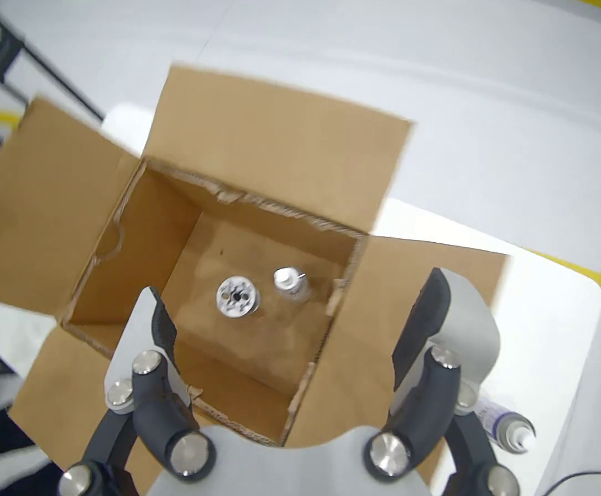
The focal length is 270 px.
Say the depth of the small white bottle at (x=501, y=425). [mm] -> ~277 millimetres
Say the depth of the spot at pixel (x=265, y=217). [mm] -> ~361 millimetres
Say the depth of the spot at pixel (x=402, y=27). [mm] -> ~1326 millimetres
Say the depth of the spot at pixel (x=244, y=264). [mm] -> ~450 millimetres
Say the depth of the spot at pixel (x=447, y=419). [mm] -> ~63 millimetres
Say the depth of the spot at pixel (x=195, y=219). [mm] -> ~482 millimetres
